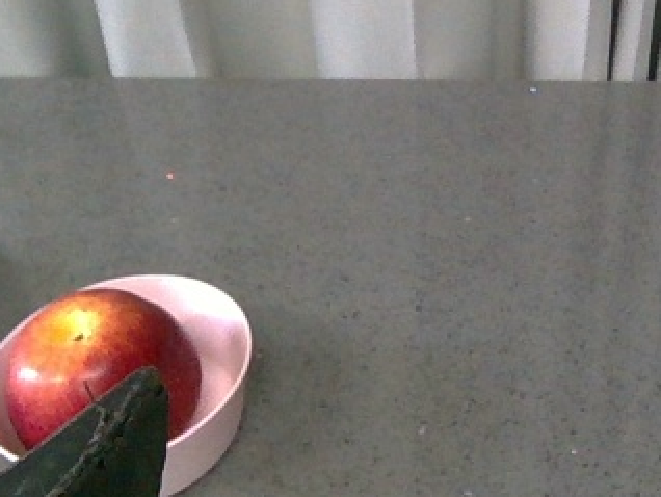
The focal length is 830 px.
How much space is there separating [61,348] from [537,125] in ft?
1.35

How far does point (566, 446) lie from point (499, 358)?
0.06 metres

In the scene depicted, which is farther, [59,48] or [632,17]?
[59,48]

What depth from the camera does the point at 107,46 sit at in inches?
29.02

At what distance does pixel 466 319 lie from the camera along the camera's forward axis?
1.493ft

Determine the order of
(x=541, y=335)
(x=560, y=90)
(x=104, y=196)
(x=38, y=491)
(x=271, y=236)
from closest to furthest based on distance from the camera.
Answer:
(x=38, y=491) → (x=541, y=335) → (x=271, y=236) → (x=104, y=196) → (x=560, y=90)

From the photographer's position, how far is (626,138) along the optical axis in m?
0.60

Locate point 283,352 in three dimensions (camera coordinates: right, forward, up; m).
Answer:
(-0.023, 0.448, -0.054)

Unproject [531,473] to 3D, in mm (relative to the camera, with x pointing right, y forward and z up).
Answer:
(91, 370, -101)

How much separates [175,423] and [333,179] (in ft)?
0.82

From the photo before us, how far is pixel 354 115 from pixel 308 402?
30.7cm

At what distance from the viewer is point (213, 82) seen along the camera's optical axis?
0.73 metres

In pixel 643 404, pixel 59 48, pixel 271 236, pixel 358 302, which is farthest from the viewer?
pixel 59 48

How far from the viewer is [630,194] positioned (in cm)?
54.2

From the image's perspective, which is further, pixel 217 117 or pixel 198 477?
pixel 217 117

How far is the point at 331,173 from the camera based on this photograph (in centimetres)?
59.2

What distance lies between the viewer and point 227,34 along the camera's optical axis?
73.8 centimetres

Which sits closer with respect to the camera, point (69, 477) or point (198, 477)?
point (69, 477)

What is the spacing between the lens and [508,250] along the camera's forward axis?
503 millimetres

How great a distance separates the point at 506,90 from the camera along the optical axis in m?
0.69

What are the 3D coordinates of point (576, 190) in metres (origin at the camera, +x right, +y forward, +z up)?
(0.169, 0.552, 0.040)

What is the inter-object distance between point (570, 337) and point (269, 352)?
0.16m

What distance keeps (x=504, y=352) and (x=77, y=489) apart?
0.37 metres
